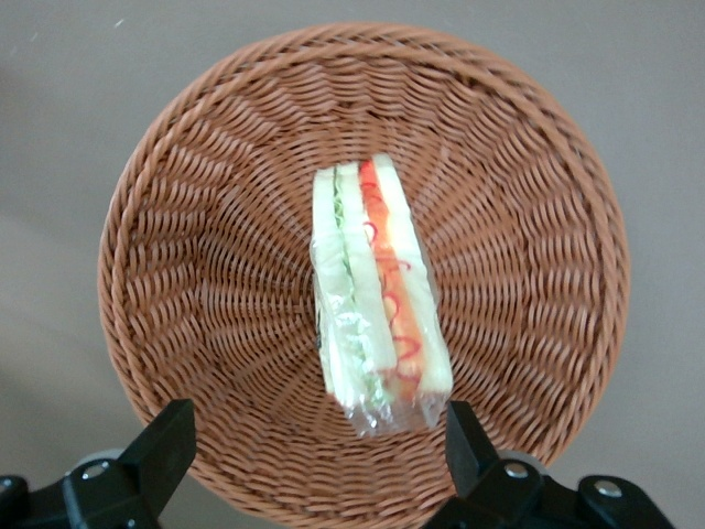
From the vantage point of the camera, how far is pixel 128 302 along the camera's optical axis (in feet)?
0.803

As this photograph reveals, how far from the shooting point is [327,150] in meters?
0.271

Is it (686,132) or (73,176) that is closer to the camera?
(686,132)

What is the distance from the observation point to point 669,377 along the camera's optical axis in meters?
0.293

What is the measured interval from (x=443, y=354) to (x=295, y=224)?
145 millimetres

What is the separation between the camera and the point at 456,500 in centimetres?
8.8

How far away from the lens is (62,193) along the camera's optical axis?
0.949 feet

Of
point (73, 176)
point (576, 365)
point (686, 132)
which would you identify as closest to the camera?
point (576, 365)

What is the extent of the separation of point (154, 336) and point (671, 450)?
360 millimetres

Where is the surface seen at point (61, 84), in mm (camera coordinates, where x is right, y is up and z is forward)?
(-192, 121, 278)

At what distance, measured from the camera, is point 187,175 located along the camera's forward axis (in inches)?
9.78

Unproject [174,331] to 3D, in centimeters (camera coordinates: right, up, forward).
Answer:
(-11.5, -3.9, 27.1)

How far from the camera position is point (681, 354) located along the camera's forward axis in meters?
0.290

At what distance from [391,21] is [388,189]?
118mm

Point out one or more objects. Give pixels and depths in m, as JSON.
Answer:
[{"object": "sandwich", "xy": [378, 292], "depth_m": 0.184}, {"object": "basket", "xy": [210, 220], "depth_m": 0.277}]

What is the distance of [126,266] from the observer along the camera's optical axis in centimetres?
24.2

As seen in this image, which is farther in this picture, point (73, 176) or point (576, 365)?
point (73, 176)

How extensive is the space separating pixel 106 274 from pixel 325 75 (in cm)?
16.5
